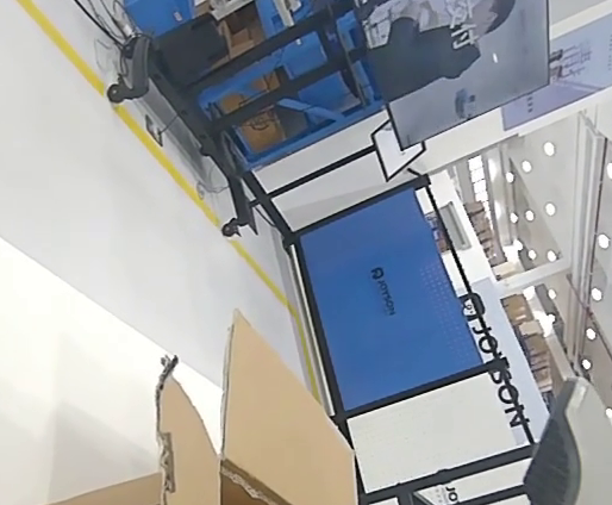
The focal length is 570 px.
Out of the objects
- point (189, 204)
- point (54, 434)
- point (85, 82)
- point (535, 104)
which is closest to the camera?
point (54, 434)

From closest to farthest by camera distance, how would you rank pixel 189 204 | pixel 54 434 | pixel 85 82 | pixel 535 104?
pixel 54 434
pixel 85 82
pixel 189 204
pixel 535 104

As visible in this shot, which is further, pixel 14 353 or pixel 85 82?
pixel 85 82

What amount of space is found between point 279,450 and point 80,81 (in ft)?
7.167

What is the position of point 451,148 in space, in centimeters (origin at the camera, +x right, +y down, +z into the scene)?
(99.0, -69.5, 409.2)

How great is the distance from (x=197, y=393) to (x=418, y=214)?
3505 mm

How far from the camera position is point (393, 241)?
402.1cm

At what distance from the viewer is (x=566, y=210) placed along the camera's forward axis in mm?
6035

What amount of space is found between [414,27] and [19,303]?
2.607 m

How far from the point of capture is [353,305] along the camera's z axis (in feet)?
12.734

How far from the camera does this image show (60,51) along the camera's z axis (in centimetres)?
221.7

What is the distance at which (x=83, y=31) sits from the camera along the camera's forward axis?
98.78 inches

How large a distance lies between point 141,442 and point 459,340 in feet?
10.317

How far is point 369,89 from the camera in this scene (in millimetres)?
3386

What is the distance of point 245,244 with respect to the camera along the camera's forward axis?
3441mm

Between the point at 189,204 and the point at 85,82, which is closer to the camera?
the point at 85,82

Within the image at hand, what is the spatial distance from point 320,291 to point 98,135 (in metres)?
2.130

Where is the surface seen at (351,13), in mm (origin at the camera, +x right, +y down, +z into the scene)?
(207, -1078, 2834)

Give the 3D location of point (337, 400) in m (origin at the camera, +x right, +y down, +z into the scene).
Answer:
(0.205, 0.940, 3.569)

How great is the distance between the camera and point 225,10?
2.948 m

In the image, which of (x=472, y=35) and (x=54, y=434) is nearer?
(x=54, y=434)

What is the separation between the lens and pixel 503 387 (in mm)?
3237

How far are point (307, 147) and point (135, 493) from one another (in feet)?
11.903
